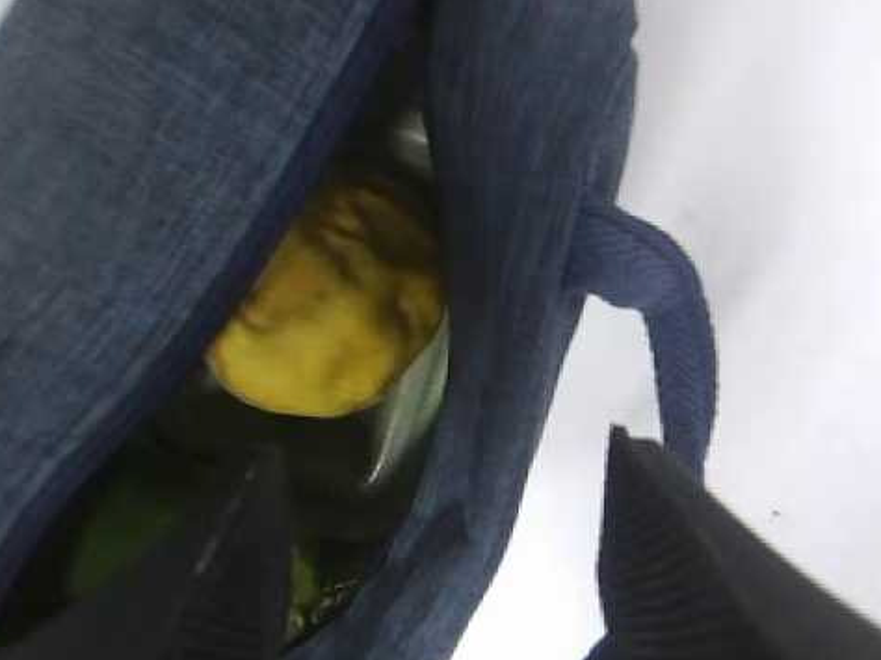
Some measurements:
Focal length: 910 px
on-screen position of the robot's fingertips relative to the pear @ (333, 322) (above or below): below
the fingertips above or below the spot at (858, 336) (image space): below
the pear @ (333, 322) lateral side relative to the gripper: left
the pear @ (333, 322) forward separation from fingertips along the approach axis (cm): 9.4
